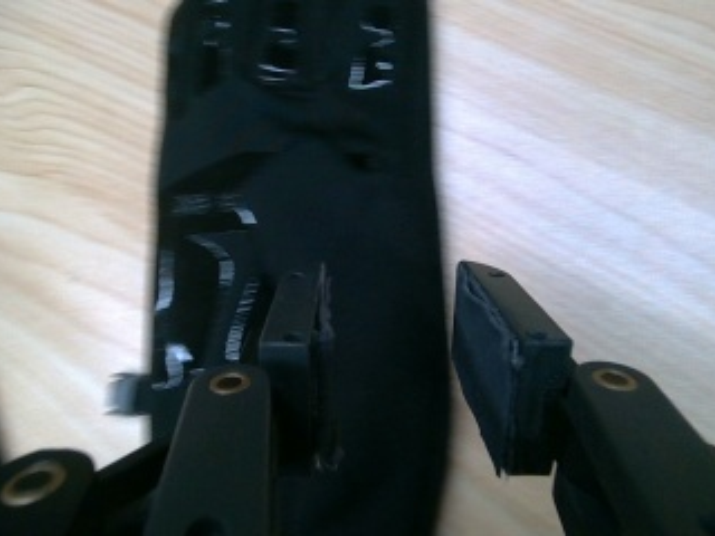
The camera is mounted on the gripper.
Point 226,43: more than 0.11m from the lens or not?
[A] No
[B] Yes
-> [B] Yes
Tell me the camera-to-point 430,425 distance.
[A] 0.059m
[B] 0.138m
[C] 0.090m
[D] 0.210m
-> [B] 0.138m
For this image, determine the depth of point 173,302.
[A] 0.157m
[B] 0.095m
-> [A] 0.157m
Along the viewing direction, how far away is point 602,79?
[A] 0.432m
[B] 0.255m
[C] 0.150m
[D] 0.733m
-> [C] 0.150m
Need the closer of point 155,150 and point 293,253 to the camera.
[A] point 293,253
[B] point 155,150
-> [A] point 293,253
